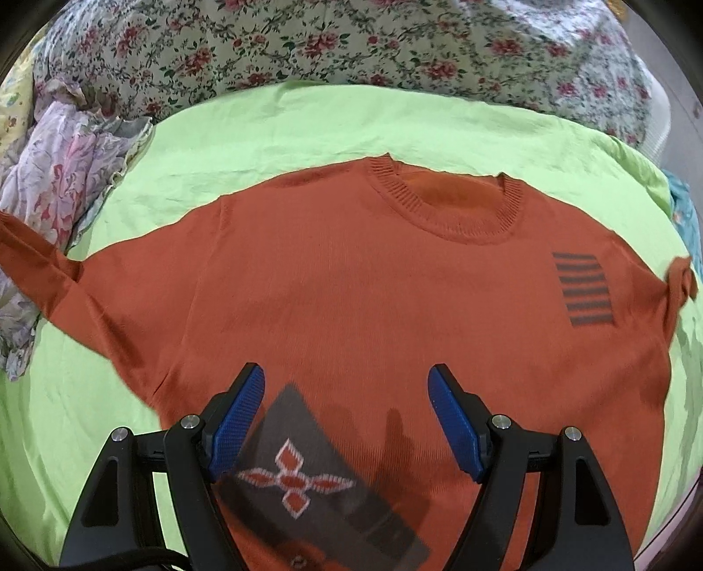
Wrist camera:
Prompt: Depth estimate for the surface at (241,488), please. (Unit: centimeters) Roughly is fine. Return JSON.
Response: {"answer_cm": 14}

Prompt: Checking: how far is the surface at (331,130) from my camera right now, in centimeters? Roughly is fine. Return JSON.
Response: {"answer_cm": 27}

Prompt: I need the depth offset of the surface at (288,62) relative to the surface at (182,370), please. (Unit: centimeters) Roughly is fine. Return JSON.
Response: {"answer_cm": 9}

